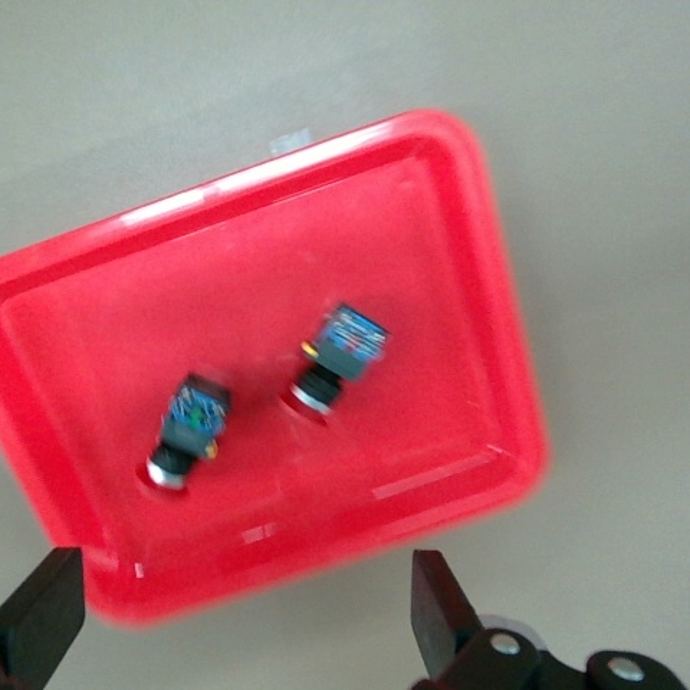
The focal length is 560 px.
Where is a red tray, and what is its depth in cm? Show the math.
Pixel: (74, 334)
Endpoints: (12, 466), (510, 289)
Size in the image = √((510 − 12)² + (466 − 289)²) = 529 px
True size ≈ 32.9 cm
Distance from the camera = focal length × true size / size in the image = 560 × 32.9 / 529 = 34.8 cm
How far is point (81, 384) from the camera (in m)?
0.37
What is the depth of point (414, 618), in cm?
14.7
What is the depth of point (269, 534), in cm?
40.6
